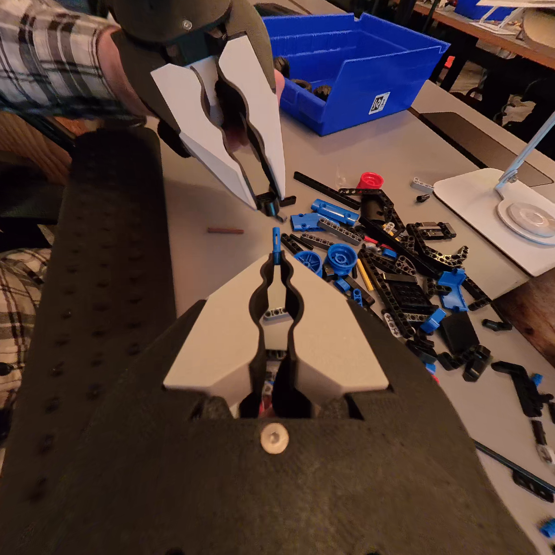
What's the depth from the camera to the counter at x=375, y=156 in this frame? 386 mm or so.
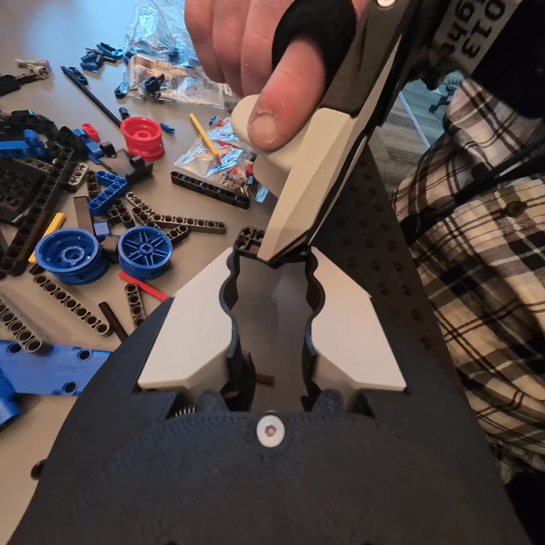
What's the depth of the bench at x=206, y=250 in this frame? 182 mm or so.
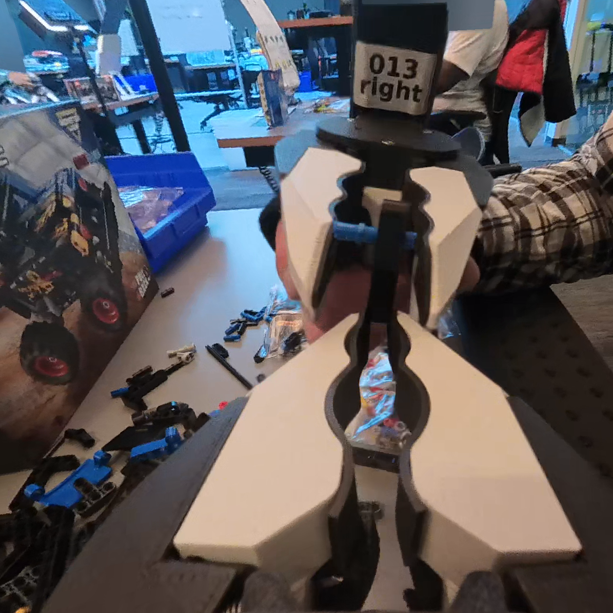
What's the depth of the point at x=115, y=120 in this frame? 3196 mm or so.
